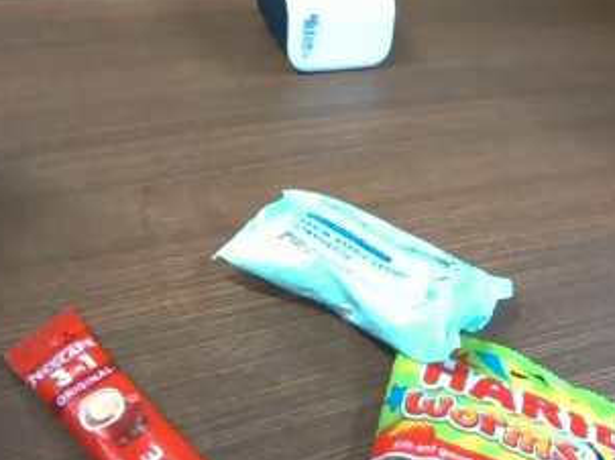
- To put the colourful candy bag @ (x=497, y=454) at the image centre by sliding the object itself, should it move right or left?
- Left.
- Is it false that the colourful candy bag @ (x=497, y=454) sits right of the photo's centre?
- No.
